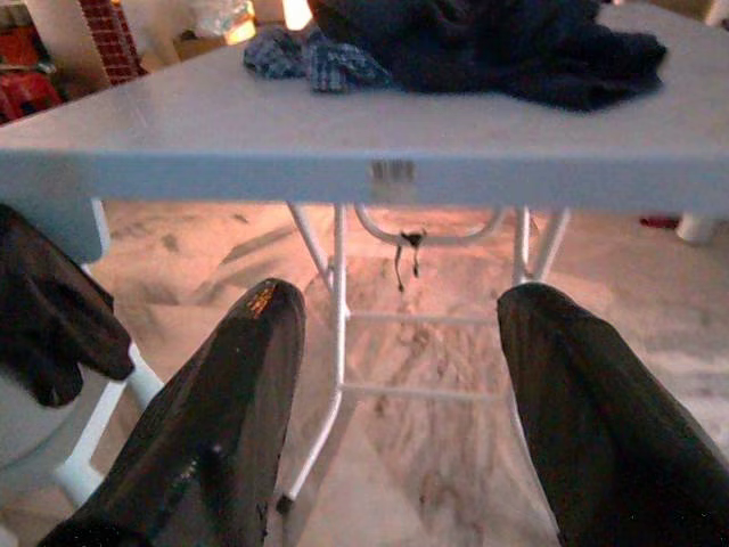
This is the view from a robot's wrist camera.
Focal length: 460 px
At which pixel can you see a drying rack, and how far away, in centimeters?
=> Not in the image
Can the camera see the white tabletop right now? Write 1 for yes and 0 for no.
=> 1
At what distance from the camera does the dark clothes seen at [489, 47] appear? Roughly is fine.
=> About 37 centimetres
